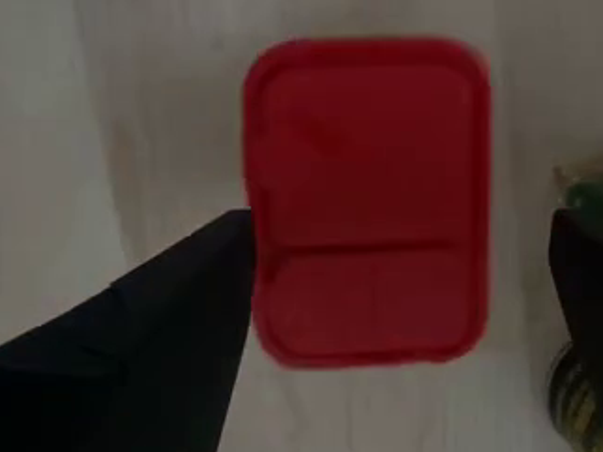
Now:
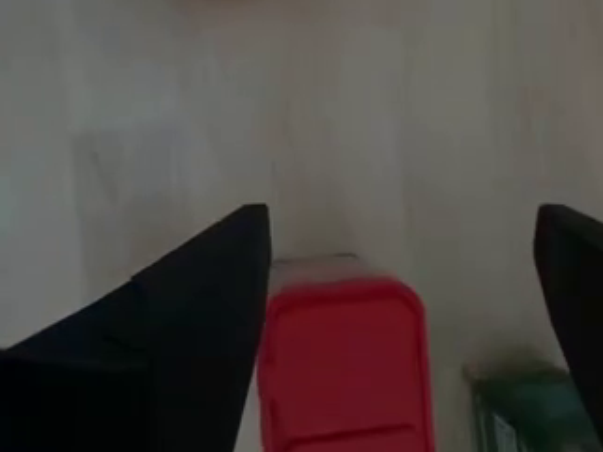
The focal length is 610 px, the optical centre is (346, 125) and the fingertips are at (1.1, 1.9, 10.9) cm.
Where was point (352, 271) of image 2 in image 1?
[391, 36]
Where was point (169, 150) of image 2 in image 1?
out of view
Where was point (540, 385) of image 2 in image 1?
out of view
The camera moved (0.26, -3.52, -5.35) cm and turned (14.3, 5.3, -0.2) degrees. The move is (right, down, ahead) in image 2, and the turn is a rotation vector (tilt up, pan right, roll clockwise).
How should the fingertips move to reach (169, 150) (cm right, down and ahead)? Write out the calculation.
In image 1: out of view, so can't triangulate
Estimated depth: about 24.1 cm
Right of the camera = (x - centre x) * depth / focal length = (169 - 346) * 24.1 / 610 = -7.0 cm
Down from the camera = (y - centre y) * depth / focal length = (150 - 125) * 24.1 / 610 = 1.0 cm
From the fingertips = (right, down, depth) - fingertips = (-7.0, 1.0, 24.1) - (1.1, 1.9, 10.9) = (-8.1, -0.9, 13.2) cm
Between the fingers? no
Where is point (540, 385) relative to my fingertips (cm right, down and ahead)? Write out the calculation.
In image 1: out of view, so can't triangulate
Estimated depth: about 22.9 cm
Right of the camera = (x - centre x) * depth / focal length = (540 - 346) * 22.9 / 610 = 7.3 cm
Down from the camera = (y - centre y) * depth / focal length = (385 - 125) * 22.9 / 610 = 9.8 cm
From the fingertips = (right, down, depth) - fingertips = (7.3, 9.8, 22.9) - (1.1, 1.9, 10.9) = (6.2, 7.9, 12.0) cm
Between the fingers? no
